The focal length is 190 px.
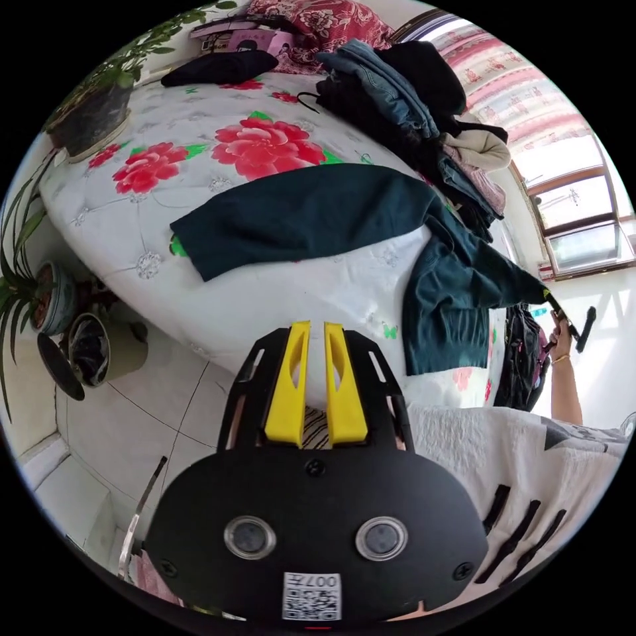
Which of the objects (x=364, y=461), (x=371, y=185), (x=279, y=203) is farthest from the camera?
(x=371, y=185)

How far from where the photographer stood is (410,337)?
263 mm

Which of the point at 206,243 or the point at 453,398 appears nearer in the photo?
the point at 206,243

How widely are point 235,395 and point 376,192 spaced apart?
0.346 metres

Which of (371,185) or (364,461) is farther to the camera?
(371,185)

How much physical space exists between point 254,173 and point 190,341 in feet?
0.763

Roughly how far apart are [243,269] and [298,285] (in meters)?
0.063

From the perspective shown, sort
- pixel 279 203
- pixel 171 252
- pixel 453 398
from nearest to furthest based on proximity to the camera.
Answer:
pixel 171 252 < pixel 279 203 < pixel 453 398

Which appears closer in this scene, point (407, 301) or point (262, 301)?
point (262, 301)

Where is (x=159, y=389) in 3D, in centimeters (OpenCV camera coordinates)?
(-79.6, 32.9, 68.1)

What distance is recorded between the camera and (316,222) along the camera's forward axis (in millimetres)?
221

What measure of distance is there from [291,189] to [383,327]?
0.756 ft

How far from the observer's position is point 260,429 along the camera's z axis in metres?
0.060

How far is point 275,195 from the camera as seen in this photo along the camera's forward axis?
203 mm

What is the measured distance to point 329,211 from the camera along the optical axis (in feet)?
0.758

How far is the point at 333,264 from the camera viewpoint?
232 mm

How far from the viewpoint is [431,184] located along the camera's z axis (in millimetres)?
410

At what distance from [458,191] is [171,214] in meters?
0.705

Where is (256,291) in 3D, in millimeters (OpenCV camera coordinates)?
(-67, -33, 186)

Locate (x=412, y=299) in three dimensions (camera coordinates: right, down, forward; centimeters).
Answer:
(14.5, -3.8, 27.0)

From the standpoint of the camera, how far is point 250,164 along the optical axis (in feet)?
0.645

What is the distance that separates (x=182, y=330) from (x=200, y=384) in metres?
0.811

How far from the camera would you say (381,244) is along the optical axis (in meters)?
0.273
